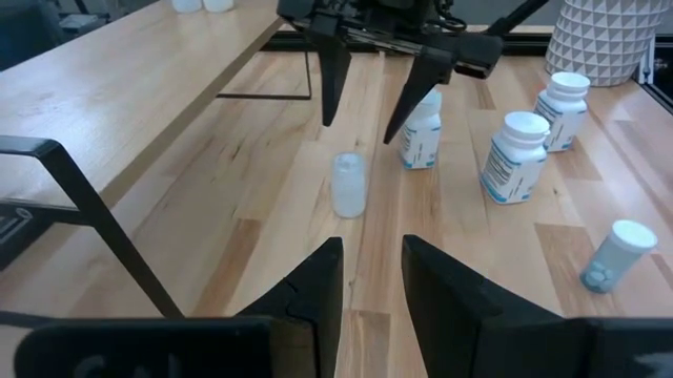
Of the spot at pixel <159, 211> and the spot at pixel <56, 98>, the spot at pixel <56, 98> is higher.
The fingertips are 16.5 centimetres off the table.
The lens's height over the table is 25.3 centimetres.
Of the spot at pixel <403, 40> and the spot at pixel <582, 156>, the spot at pixel <582, 156> is lower.
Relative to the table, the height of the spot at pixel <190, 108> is 14.6 centimetres.
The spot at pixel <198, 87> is 14.9 centimetres above the table.
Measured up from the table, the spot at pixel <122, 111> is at 14.9 centimetres.
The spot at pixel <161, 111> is 14.9 centimetres above the table.
